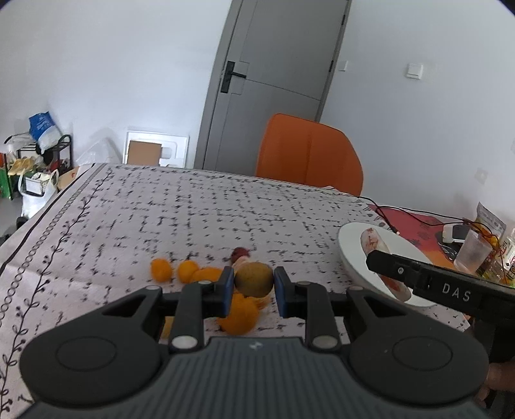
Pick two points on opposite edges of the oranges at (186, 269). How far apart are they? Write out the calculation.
Actual span ~ 2.6 cm
Endpoints: (179, 281), (192, 260)
Apparent span = sqrt((192 - 179)**2 + (281 - 260)**2) = 25 px
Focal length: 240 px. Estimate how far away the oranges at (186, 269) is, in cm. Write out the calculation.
Depth = focal length * actual span / apparent span = 240 * 2.6 / 25 = 25.0 cm
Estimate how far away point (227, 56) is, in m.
1.367
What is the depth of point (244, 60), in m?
1.408
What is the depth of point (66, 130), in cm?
130.7
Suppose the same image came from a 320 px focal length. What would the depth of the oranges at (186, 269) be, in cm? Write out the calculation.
Depth = focal length * actual span / apparent span = 320 * 2.6 / 25 = 33.3 cm
